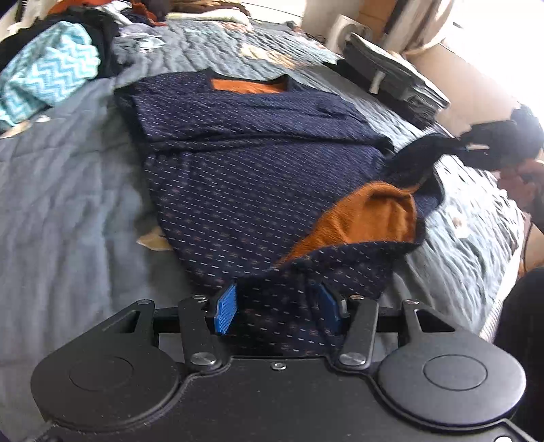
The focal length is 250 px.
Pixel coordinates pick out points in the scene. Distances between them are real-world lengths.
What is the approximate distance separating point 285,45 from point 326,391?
1.20m

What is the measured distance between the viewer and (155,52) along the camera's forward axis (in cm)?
47.5

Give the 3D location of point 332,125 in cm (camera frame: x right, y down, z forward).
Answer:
(8.7, -16.0, 38.5)

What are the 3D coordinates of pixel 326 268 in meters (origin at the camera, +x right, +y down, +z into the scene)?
(0.034, 0.030, 0.175)

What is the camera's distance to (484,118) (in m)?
1.13

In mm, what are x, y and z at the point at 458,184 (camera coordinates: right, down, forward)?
(438, -98, 501)

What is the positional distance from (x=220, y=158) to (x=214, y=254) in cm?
12.5

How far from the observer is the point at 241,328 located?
5.86 inches

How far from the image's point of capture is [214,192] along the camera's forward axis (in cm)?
23.3

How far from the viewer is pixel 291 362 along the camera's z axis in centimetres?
6.0

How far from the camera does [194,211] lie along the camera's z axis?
20.7 centimetres

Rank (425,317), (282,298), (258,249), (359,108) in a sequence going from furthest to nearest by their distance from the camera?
(359,108) > (258,249) > (282,298) > (425,317)

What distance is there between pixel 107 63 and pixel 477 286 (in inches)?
28.12

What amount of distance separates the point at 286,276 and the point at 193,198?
0.12 metres

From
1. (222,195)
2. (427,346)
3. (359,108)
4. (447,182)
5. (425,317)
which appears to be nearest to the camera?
(427,346)

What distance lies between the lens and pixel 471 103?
46.13 inches

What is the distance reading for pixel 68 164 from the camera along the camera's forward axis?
0.20 meters

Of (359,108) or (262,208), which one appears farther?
(359,108)

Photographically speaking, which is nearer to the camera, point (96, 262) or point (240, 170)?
point (96, 262)

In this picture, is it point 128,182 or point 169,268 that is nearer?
point 169,268

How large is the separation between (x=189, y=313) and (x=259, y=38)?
1173 mm

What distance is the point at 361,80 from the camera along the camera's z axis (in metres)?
0.73

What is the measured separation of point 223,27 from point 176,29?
373 millimetres
